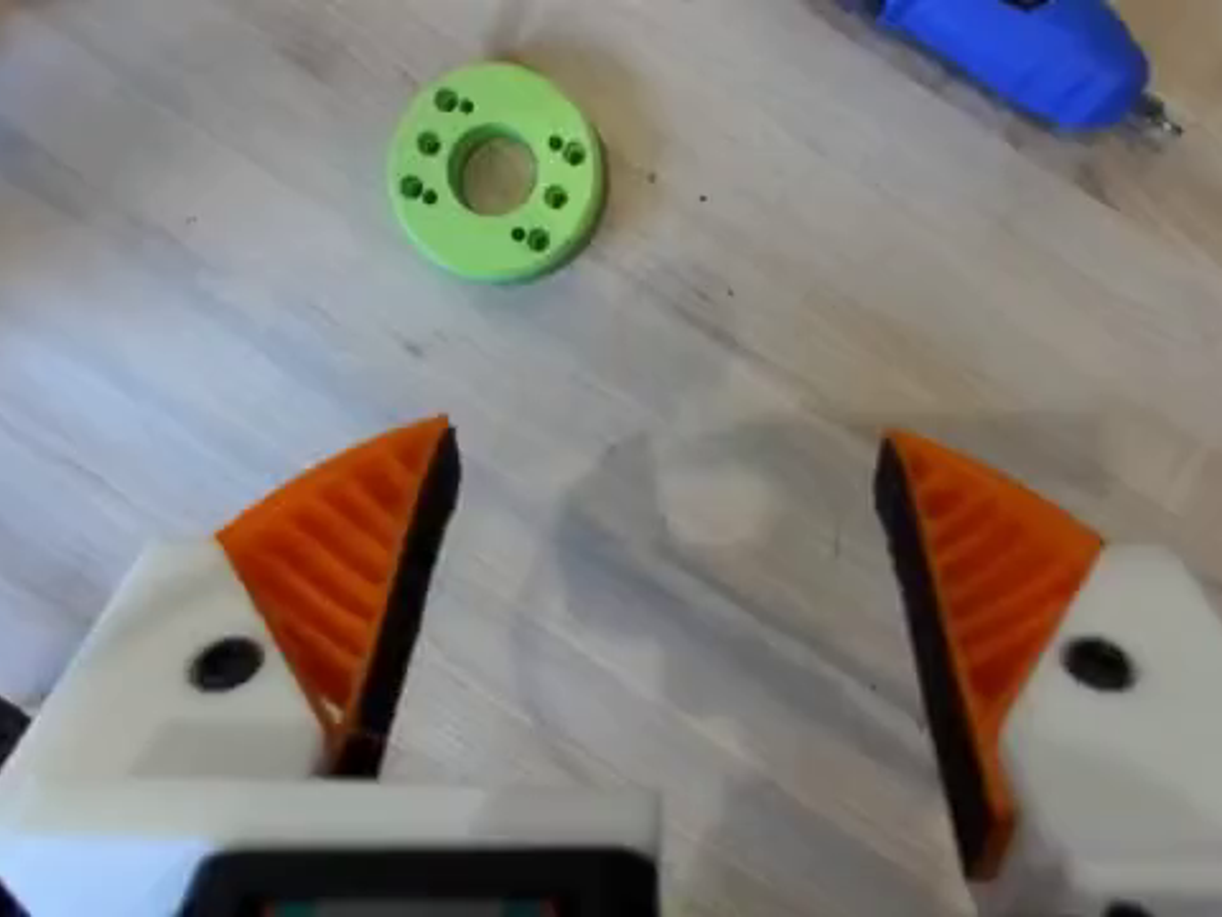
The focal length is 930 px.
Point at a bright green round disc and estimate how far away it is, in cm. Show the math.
Position in the image: (492, 100)
Opposite edges: (496, 64), (496, 281)
Span in pixels = 281 - 64 = 217 px
True span ≈ 8.9 cm
Depth = focal length × true span / span in pixels = 930 × 8.9 / 217 = 38.1 cm
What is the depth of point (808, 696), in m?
0.40
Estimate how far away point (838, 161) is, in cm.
39.6
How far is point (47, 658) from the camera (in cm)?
42.4
